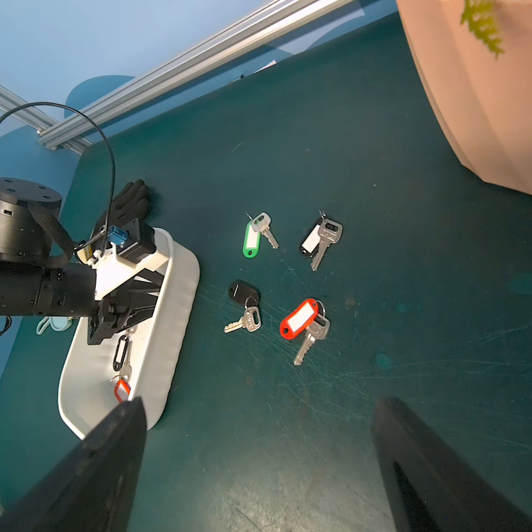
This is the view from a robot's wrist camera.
Input: What advance is still needed to bring the fingertips level with the green-tagged key seen at (x=251, y=237)?
Output: Around 29.2 cm forward.
Input: What side-to-side motion aligns the claw with the green-tagged key seen at (x=251, y=237)?
Output: Estimate: 0.8 cm to the left.
Input: Which is closest to the gripper fingers — the bare key seen at (x=330, y=229) or the red-tagged key seen at (x=298, y=320)?
Output: The red-tagged key is closer.
Input: Tell me how far the end effector's fingertips are from the black-tagged key seen at (x=242, y=292).
Output: The black-tagged key seen at (x=242, y=292) is 27.1 cm away.
